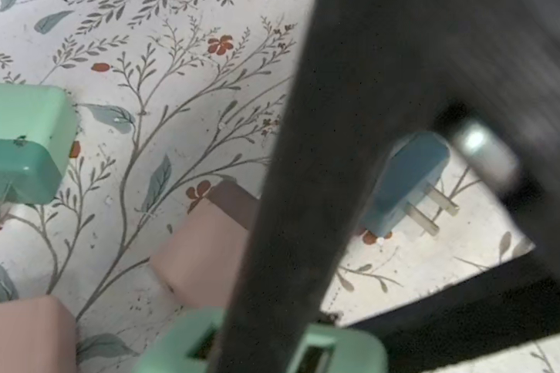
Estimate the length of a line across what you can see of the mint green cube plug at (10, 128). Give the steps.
Real size ≈ 5.0 cm
Edges: (7, 201), (13, 84)
Apparent size = √((13 − 7)² + (201 − 84)²) = 117 px
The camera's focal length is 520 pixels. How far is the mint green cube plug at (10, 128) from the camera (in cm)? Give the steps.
Distance from the camera = focal length × real size / apparent size = 520 × 5.0 / 117 = 22.2 cm
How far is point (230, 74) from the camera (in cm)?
27.1
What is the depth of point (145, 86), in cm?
26.9
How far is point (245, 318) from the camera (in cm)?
5.9
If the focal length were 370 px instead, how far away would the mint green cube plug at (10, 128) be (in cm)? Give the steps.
Distance from the camera = focal length × real size / apparent size = 370 × 5.0 / 117 = 15.8 cm
